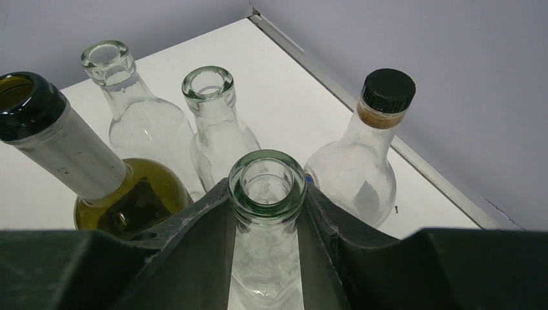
position of the olive-green wine bottle wrt camera, x right, y down, z forward, units cm? -> (-8.5, 2.2, 16.7)
